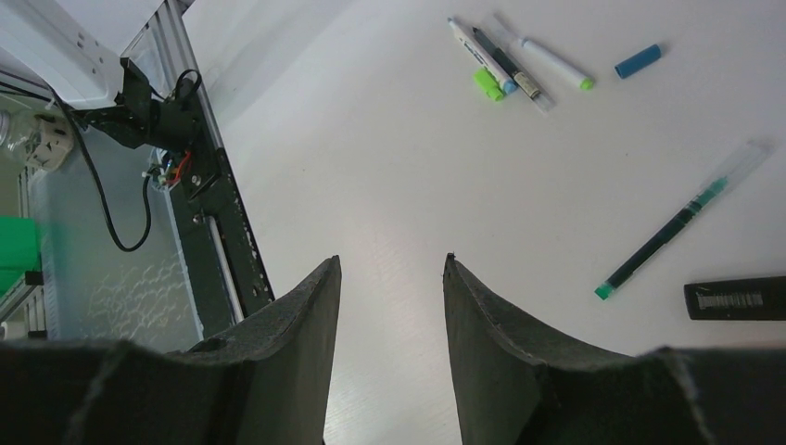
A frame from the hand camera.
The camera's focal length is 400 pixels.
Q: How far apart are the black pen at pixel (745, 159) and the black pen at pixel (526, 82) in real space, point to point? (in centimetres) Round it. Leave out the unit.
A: 17
